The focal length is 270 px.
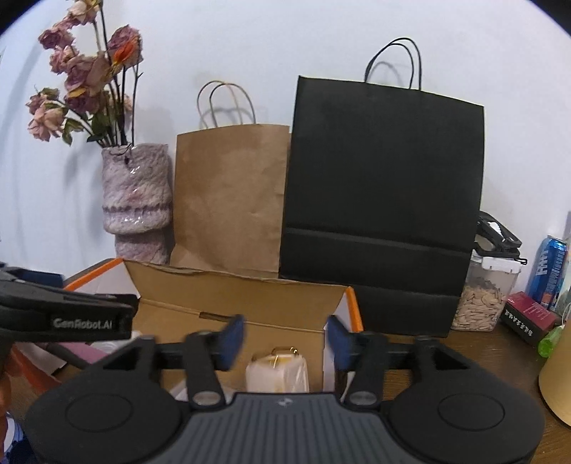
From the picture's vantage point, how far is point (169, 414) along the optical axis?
0.153 ft

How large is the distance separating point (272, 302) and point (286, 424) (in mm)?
277

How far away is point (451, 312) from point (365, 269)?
141mm

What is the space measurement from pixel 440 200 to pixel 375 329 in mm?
189

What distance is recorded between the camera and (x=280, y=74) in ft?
1.176

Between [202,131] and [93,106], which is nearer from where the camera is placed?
[93,106]

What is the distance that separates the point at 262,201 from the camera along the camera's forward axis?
14.41 inches

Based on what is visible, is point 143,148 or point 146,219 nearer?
point 143,148

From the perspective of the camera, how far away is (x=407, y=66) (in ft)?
1.032

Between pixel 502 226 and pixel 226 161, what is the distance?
446mm

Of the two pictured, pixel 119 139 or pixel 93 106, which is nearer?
pixel 93 106

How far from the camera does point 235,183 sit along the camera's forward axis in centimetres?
36.8

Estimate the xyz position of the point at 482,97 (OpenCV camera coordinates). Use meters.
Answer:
(0.334, -0.274, 0.295)

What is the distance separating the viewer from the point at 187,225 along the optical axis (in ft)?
1.363

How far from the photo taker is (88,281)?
266 mm

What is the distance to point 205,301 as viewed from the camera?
339mm

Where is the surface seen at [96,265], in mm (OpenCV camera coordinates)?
(-420, 16, 475)
